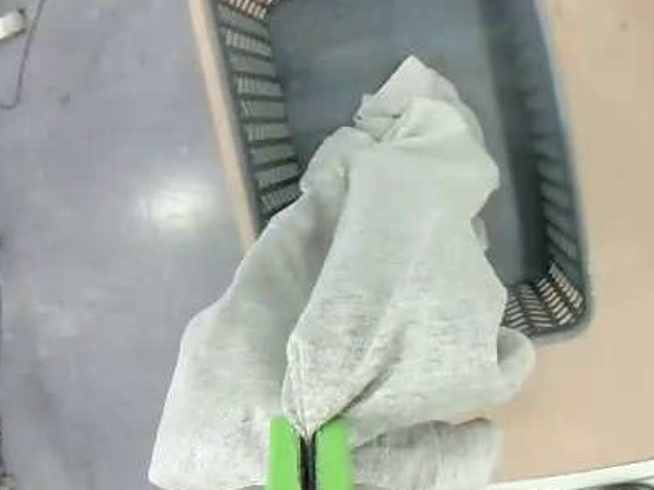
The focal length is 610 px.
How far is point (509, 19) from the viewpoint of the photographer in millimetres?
452

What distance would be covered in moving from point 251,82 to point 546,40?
8.49 inches

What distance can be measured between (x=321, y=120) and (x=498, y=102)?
153 millimetres

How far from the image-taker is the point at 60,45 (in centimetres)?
149.2

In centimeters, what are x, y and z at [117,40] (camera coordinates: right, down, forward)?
(-54.4, -54.1, 145.6)

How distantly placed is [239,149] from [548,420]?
0.38m

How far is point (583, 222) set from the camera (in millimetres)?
368

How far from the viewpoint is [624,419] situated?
0.52 m

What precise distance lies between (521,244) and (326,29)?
0.25 meters

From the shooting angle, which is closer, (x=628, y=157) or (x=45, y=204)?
(x=628, y=157)

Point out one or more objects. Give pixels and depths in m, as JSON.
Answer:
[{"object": "basket", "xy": [249, 94], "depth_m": 0.436}]

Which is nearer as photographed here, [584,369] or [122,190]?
[584,369]

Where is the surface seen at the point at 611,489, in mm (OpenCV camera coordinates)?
(371, 311, 674)

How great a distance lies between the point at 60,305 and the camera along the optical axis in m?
1.66

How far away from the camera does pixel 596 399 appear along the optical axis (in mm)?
518

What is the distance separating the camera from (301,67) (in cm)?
50.9

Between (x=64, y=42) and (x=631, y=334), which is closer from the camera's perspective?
(x=631, y=334)

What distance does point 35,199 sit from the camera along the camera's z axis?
1605mm
